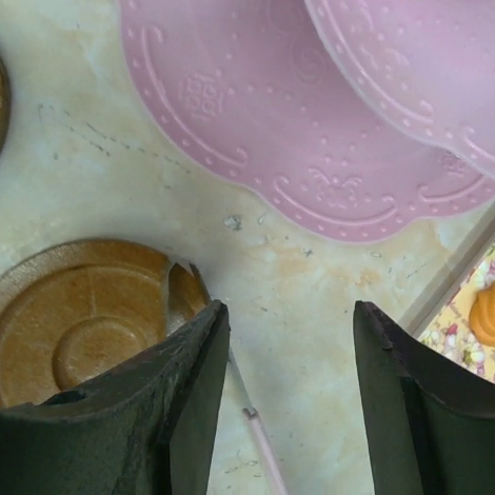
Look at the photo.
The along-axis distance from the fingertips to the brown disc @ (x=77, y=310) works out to 2.5 centimeters.
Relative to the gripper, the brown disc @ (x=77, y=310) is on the left.
